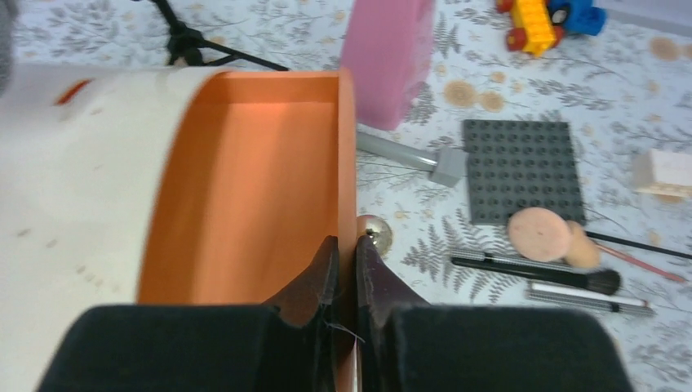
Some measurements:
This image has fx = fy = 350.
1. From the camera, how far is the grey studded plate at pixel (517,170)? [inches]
Around 15.9 inches
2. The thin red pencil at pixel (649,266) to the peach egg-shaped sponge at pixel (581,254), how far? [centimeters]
Around 9.5 centimeters
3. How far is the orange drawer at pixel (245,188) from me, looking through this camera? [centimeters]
Around 18.6 centimeters
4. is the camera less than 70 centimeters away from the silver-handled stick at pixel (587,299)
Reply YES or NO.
YES
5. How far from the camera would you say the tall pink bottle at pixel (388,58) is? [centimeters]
Around 33.6 centimeters
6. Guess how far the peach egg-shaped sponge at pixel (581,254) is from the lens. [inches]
Around 13.9 inches
